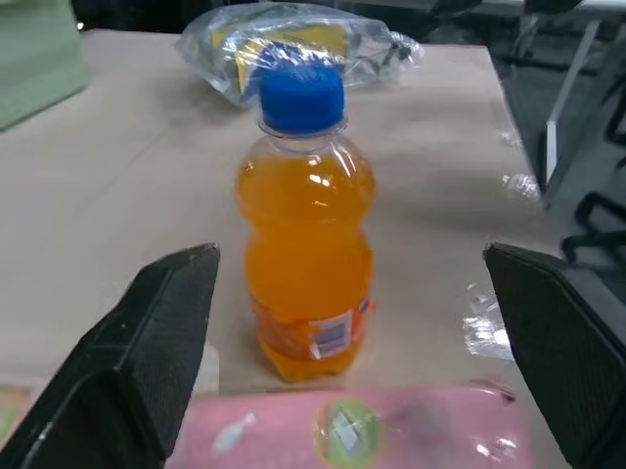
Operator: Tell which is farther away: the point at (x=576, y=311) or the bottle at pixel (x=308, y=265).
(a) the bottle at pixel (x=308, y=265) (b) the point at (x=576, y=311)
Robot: (a) the bottle at pixel (x=308, y=265)
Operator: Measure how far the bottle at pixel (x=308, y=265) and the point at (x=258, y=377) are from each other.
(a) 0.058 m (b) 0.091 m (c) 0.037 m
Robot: (b) 0.091 m
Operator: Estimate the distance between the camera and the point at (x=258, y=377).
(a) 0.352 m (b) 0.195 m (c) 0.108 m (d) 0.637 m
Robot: (b) 0.195 m
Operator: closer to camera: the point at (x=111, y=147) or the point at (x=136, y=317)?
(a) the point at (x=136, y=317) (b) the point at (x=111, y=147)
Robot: (a) the point at (x=136, y=317)
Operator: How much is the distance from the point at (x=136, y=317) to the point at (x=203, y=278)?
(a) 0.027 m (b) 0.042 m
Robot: (a) 0.027 m
